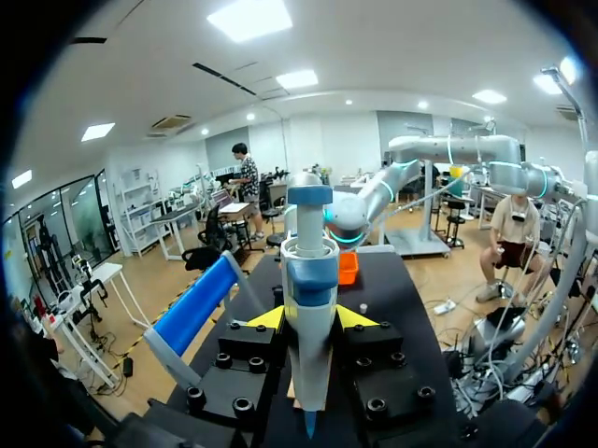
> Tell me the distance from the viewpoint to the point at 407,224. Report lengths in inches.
130.4 inches.
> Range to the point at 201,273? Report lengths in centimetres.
241.3 centimetres.
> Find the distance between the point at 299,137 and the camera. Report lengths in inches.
191.8 inches.
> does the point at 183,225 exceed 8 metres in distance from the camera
Nope.
